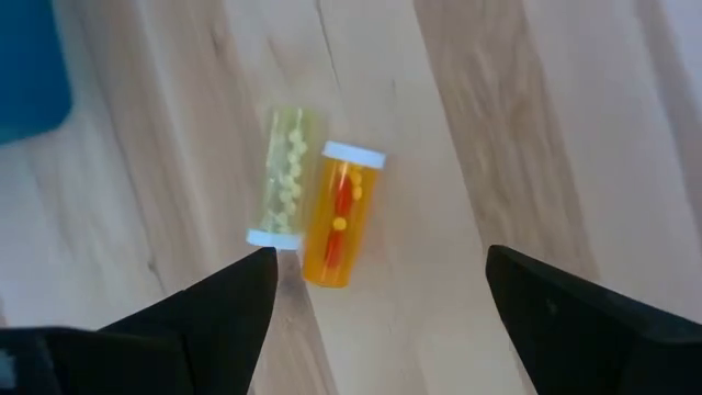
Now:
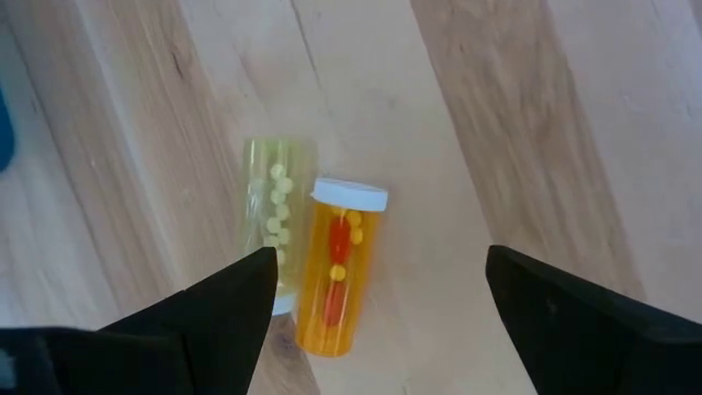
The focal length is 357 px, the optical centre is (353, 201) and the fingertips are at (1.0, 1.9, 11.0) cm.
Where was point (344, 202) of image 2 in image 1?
[349, 157]
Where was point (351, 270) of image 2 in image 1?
[351, 221]
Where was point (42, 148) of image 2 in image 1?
[96, 106]
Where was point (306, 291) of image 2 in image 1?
[312, 235]
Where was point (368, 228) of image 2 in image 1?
[367, 186]
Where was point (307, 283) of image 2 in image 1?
[313, 228]
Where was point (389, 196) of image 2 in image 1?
[386, 161]
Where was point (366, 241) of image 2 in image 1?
[365, 196]
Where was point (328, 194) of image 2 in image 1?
[336, 151]
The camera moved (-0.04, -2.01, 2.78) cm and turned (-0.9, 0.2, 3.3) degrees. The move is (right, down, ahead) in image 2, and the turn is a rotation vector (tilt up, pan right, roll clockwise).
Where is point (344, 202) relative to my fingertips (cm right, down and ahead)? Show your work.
In image 1: (349, 157)
Lens distortion: small
With the camera's turn undone = (349, 157) rotated by (0.9, -0.2, -3.3) degrees = (345, 152)
Disparity in y = 152 - 202 = -50 px
Pixels from centre = 152 - 201 = -49 px
Depth = (focal length × move down - pixels from centre × move ahead) / disparity = (357 × (-2.01) - (-49) × 2.78) / (-50) = (-717.57 - (-136.22)) / (-50) = -581.35 / (-50) = 11.6 cm
Right of the camera = (x - centre x) × depth / focal length = (344 - 353) × 11.6 / 357 = -0.3 cm
Down from the camera = (y - centre y) × depth / focal length = (202 - 201) × 11.6 / 357 = 0.0 cm
From the fingertips = (right, down, depth) - fingertips = (-0.3, 0.0, 11.6) - (1.0, 1.9, 11.0) = (-1.3, -1.9, 0.6) cm
Between the fingers? maybe
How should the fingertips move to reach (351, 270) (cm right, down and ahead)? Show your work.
In image 1: (351, 221)
Lens distortion: small
With the camera's turn undone = (351, 221) rotated by (0.9, -0.2, -3.3) degrees = (351, 216)
Disparity in y = 216 - 270 = -54 px
Pixels from centre = 216 - 201 = 15 px
Depth = (focal length × move down - pixels from centre × move ahead) / disparity = (357 × (-2.01) - 15 × 2.78) / (-54) = (-717.57 - 41.7) / (-54) = -759.27 / (-54) = 14.1 cm
Right of the camera = (x - centre x) × depth / focal length = (351 - 353) × 14.1 / 357 = -0.1 cm
Down from the camera = (y - centre y) × depth / focal length = (270 - 201) × 14.1 / 357 = 2.7 cm
From the fingertips = (right, down, depth) - fingertips = (-0.1, 2.7, 14.1) - (1.0, 1.9, 11.0) = (-1.1, 0.8, 3.1) cm
Between the fingers? no
